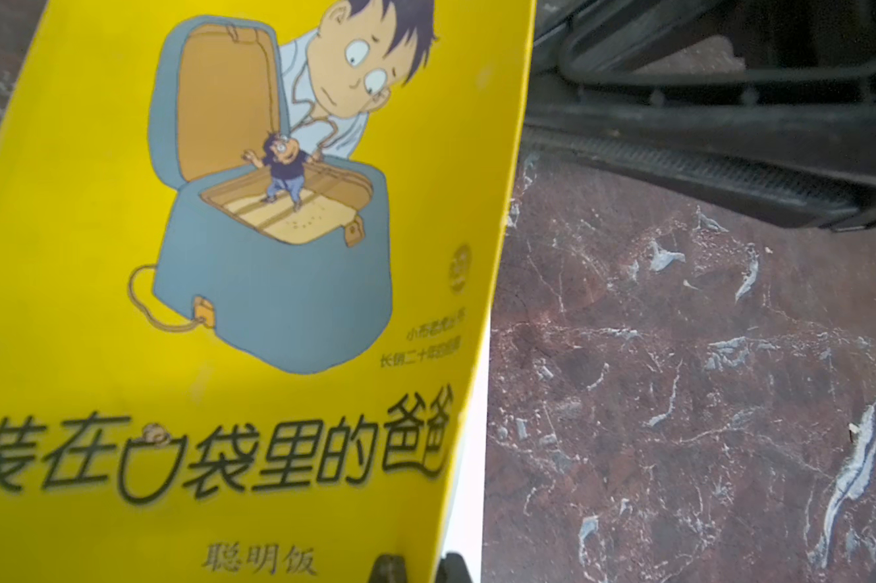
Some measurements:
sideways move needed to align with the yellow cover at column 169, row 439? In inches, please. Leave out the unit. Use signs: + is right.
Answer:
-2.4
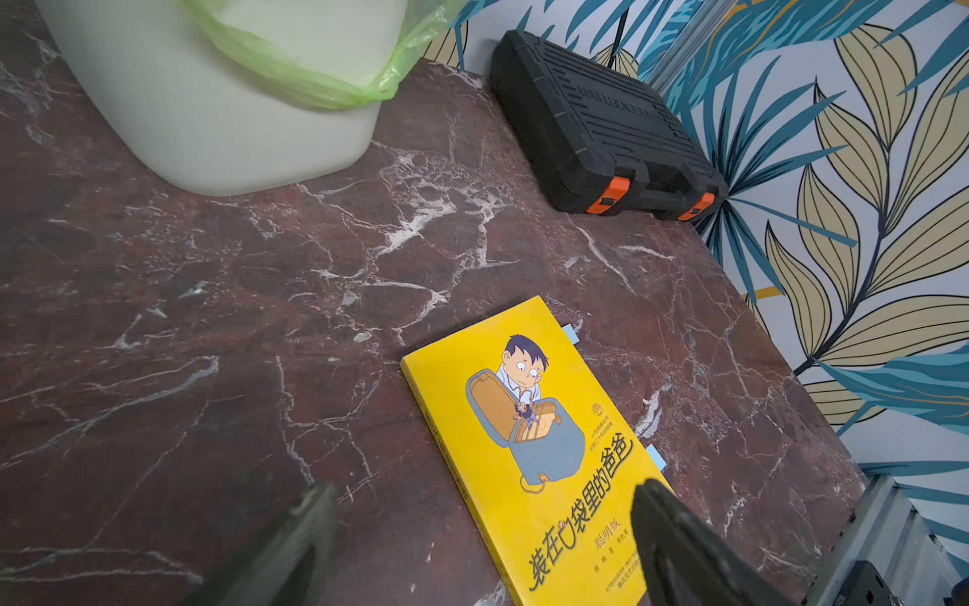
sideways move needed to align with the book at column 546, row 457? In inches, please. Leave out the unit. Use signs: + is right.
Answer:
1.9
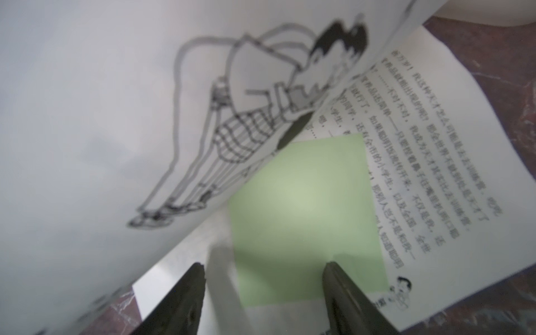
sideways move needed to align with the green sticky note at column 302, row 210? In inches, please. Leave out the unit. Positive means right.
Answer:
0.8
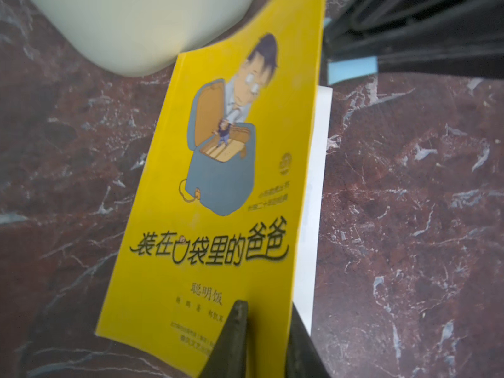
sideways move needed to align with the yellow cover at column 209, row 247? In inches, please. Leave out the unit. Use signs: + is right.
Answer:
-1.2
